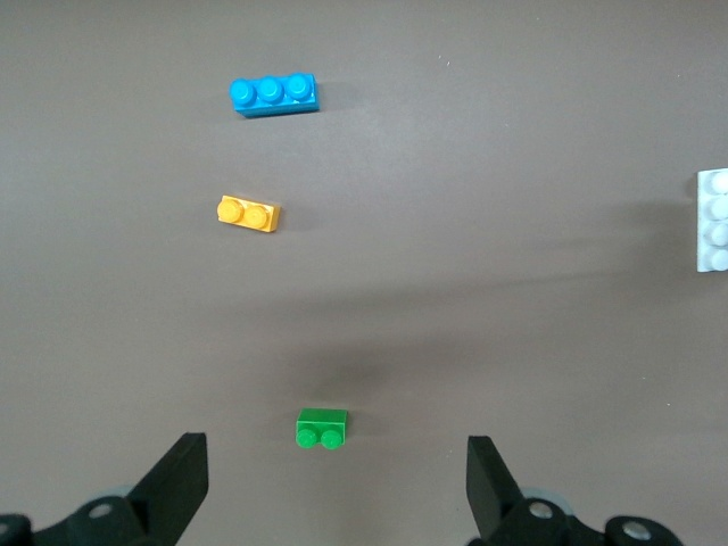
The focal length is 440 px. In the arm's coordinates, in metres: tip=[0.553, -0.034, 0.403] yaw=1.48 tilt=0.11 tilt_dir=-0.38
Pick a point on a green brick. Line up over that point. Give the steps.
Green brick: pixel (322, 427)
Where the gripper would land: (369, 264)
Gap right in the picture ≈ -0.063 m
Gap up in the picture ≈ -0.204 m
Picture right, in the arm's axes = (cos(yaw), sin(yaw)) = (cos(1.48), sin(1.48)) = (0.091, 0.996)
Picture up, in the arm's axes = (-sin(yaw), cos(yaw)) = (-0.996, 0.091)
Move = gap right · picture right + gap up · picture up = -0.063 · (0.091, 0.996) + (-0.204) · (-0.996, 0.091) = (0.197, -0.081) m
Goal = tip + move = (0.553, -0.034) + (0.197, -0.081) = (0.750, -0.115) m
Length of the move = √(0.197² + (-0.081)²) = 0.213 m
Lined up before the move (within 0.02 m)? 0.213 ≥ 0.02, so no
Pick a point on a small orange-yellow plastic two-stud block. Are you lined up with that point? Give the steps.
Small orange-yellow plastic two-stud block: pixel (254, 215)
Where the gripper would land: (369, 264)
Gap right in the picture ≈ -0.132 m
Gap up in the picture ≈ 0.066 m
Picture right, in the arm's axes = (cos(yaw), sin(yaw)) = (cos(1.48), sin(1.48)) = (0.091, 0.996)
Picture up, in the arm's axes = (-sin(yaw), cos(yaw)) = (-0.996, 0.091)
Move = gap right · picture right + gap up · picture up = -0.132 · (0.091, 0.996) + 0.066 · (-0.996, 0.091) = (-0.078, -0.125) m
Goal = tip + move = (0.553, -0.034) + (-0.078, -0.125) = (0.475, -0.159) m
Length of the move = √((-0.078)² + (-0.125)²) = 0.147 m
Lined up (within 0.02 m)? 0.147 ≥ 0.02, so no
